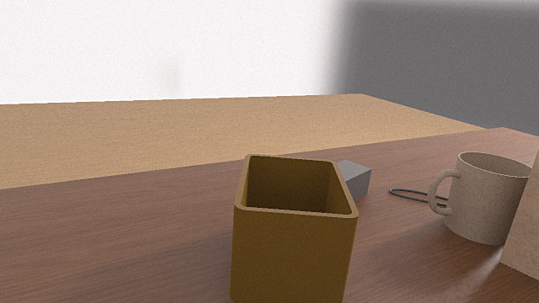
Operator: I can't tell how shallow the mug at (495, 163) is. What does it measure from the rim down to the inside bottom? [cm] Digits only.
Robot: 9.8
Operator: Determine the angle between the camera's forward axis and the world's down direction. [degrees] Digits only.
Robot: 70
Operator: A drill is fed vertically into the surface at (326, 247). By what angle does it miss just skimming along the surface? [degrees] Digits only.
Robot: 0
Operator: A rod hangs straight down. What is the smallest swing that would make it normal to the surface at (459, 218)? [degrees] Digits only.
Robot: 88
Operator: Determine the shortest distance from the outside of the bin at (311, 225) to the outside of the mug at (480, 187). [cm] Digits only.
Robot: 14.8
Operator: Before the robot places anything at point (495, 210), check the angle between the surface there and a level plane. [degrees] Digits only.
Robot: 88
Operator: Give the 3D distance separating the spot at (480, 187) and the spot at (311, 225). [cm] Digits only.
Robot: 27.8
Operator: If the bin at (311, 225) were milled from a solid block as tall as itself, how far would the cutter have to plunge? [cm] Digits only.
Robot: 9.5
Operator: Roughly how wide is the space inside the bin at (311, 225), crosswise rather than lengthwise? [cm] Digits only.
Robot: 10.0
